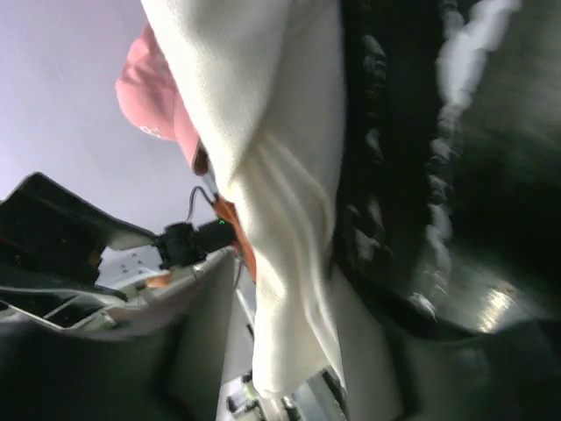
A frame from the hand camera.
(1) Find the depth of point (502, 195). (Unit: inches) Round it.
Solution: Approximately 4 inches.
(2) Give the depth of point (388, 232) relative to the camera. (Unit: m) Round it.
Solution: Approximately 0.15 meters.
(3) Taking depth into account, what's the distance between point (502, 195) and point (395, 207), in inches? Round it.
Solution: Approximately 2 inches.
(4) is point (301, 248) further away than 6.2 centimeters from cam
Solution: Yes.
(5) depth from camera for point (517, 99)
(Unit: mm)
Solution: Approximately 77 millimeters.
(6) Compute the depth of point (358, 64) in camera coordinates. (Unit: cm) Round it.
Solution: Approximately 13 centimeters.
